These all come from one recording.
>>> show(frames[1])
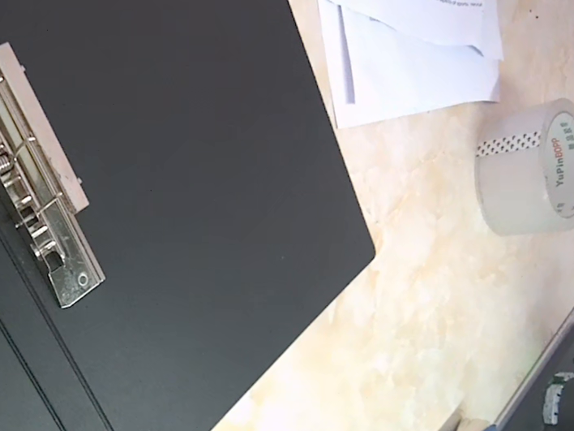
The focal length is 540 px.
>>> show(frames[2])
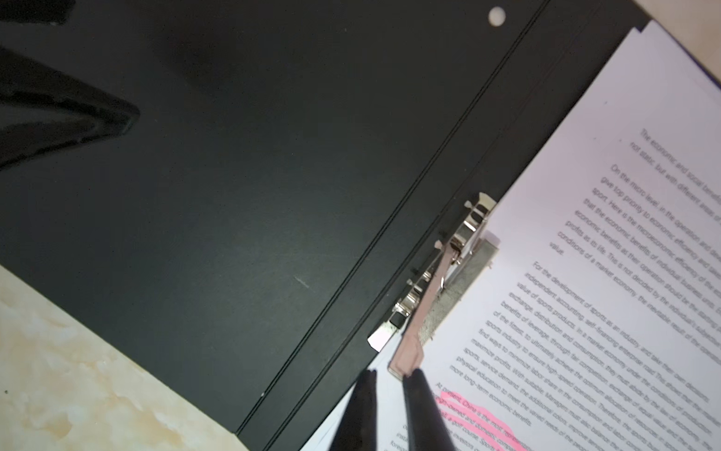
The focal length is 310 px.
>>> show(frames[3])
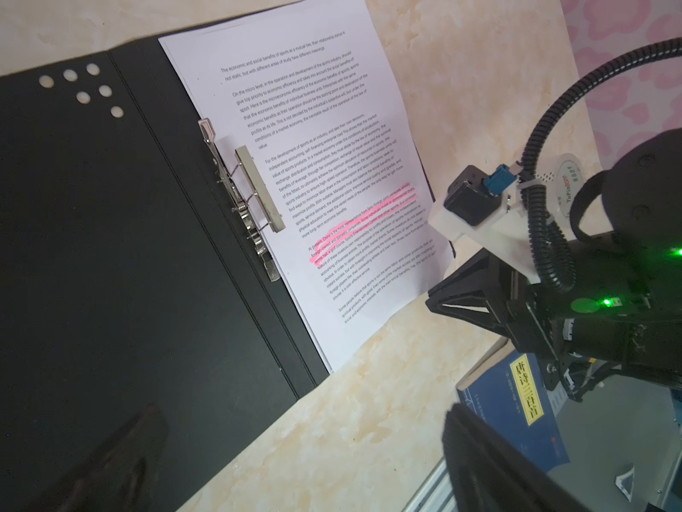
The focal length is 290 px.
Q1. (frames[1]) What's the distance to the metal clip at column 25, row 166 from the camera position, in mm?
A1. about 217 mm

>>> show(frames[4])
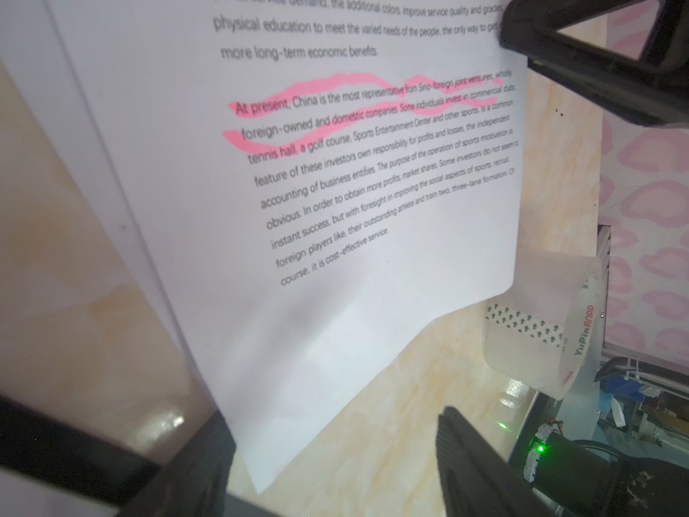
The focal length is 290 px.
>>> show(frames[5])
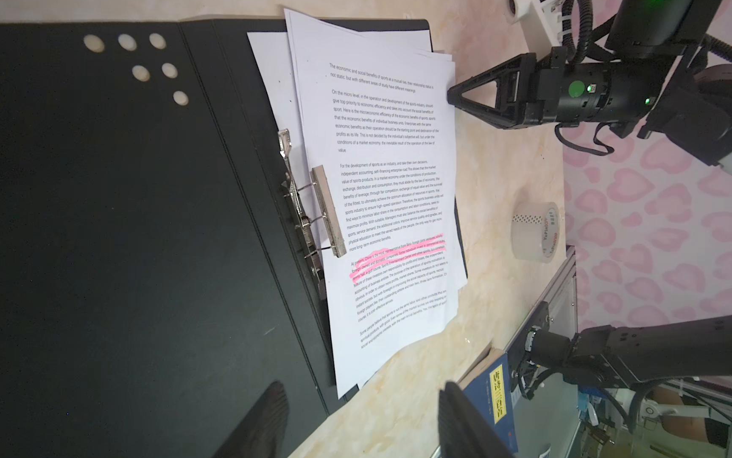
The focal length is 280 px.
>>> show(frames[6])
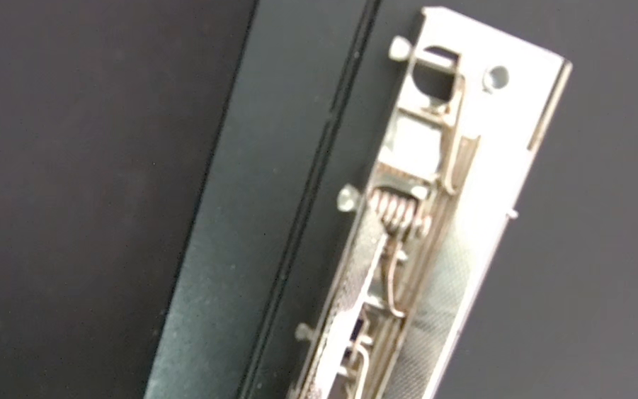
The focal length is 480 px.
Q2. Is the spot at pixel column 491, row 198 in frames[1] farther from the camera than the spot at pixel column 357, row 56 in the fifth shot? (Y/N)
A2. Y

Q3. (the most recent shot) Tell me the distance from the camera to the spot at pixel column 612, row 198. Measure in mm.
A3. about 94 mm

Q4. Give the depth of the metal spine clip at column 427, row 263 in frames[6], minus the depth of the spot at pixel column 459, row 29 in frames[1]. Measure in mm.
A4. -436 mm

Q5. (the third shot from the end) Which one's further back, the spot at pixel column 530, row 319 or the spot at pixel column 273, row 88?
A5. the spot at pixel column 530, row 319

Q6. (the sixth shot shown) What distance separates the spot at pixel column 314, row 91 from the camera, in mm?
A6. about 85 mm

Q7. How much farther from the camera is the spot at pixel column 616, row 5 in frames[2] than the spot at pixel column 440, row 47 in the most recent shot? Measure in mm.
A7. 43 mm

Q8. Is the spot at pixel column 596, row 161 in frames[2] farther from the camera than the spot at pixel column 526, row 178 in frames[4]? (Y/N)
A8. N

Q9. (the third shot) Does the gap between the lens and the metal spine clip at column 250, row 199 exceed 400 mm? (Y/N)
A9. N

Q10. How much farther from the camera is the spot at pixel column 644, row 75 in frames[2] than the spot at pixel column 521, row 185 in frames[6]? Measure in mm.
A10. 44 mm

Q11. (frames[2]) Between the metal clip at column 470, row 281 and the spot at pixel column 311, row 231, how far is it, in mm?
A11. about 89 mm

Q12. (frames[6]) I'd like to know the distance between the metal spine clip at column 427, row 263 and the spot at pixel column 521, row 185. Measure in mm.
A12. about 21 mm

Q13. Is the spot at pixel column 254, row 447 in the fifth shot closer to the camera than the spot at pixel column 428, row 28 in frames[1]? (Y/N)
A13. Y

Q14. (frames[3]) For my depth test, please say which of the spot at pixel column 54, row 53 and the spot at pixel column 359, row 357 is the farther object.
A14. the spot at pixel column 359, row 357

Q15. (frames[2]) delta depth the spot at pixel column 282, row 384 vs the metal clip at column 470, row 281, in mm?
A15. about 35 mm

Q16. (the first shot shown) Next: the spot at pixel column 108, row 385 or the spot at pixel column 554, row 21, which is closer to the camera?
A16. the spot at pixel column 108, row 385

